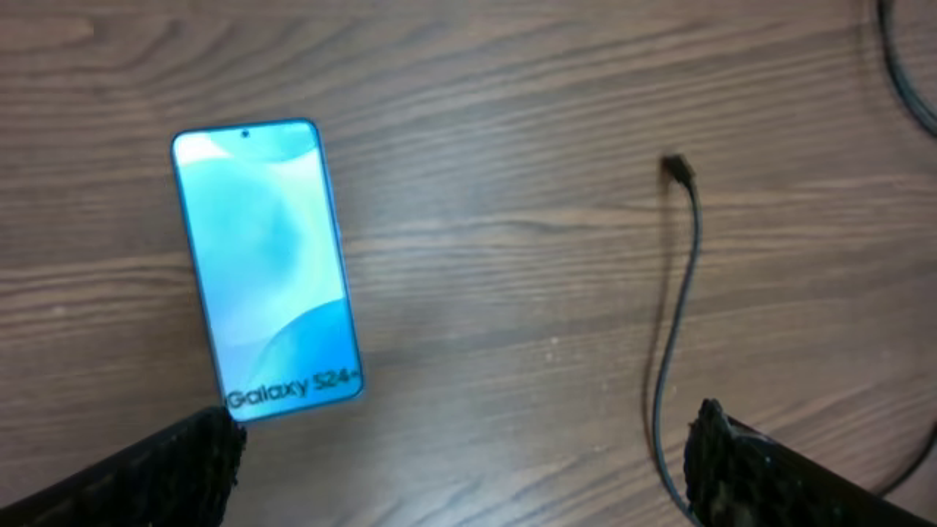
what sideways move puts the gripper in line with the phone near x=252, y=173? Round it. Left: 12 cm.
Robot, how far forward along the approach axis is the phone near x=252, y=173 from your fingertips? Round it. Roughly 18 cm.
